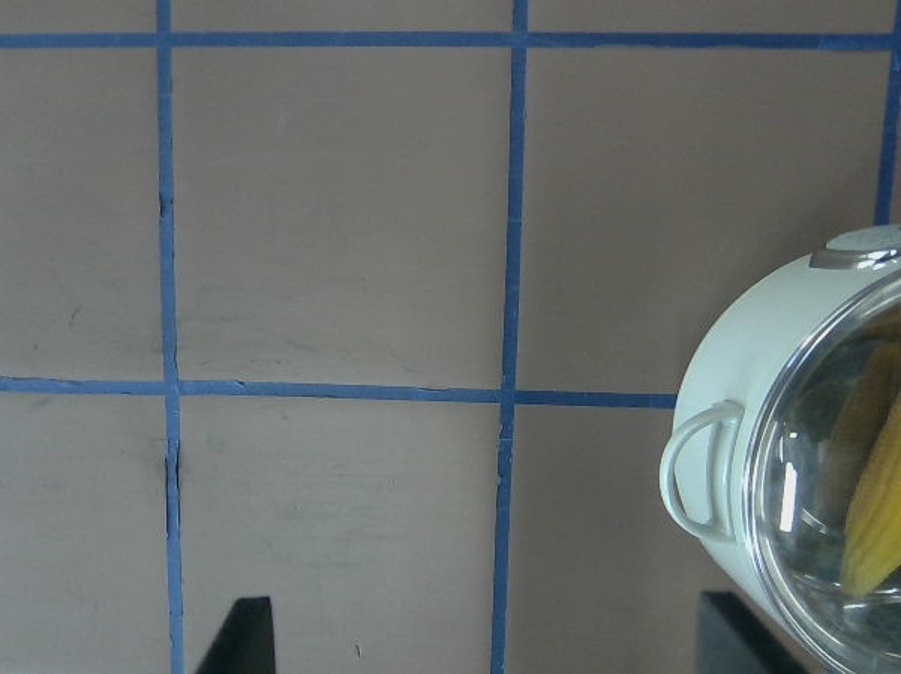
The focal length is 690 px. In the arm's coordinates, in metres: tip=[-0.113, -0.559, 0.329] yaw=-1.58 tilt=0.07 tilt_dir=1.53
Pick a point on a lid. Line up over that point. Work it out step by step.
Lid: pixel (822, 495)
Where the gripper would land: (474, 396)
Gap right in the image ≈ 0.219 m
Gap up in the image ≈ -0.057 m
Image right, in the arm's axes = (cos(yaw), sin(yaw)) = (cos(-1.58), sin(-1.58)) = (-0.009, -1.000)
Image up, in the arm's axes = (-sin(yaw), cos(yaw)) = (1.000, -0.009)
Move = gap right × image right + gap up × image up = 0.219 × (-0.009, -1.000) + (-0.057) × (1.000, -0.009) = (-0.059, -0.218) m
New position = tip + move = (-0.113, -0.559) + (-0.059, -0.218) = (-0.172, -0.777) m
Distance to move = √((-0.059)² + (-0.218)²) = 0.226 m
Lined up to begin with (within 0.02 m)? 0.226 ≥ 0.02, so no
